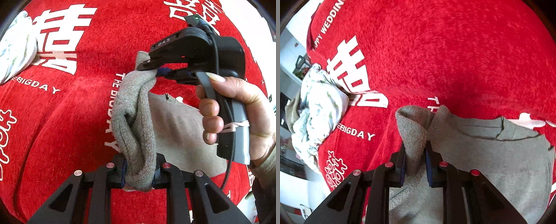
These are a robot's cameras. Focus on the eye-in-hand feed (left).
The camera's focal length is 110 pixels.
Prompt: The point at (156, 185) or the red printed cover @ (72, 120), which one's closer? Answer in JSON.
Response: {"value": "point at (156, 185)"}

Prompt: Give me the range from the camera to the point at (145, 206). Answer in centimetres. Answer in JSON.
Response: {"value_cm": 13}

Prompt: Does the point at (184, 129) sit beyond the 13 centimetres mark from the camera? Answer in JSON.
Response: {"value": true}

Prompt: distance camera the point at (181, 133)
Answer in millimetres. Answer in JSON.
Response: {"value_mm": 265}

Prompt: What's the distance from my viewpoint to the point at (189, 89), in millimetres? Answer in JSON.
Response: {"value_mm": 352}

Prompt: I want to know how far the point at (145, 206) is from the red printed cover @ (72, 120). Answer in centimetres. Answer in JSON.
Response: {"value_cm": 21}

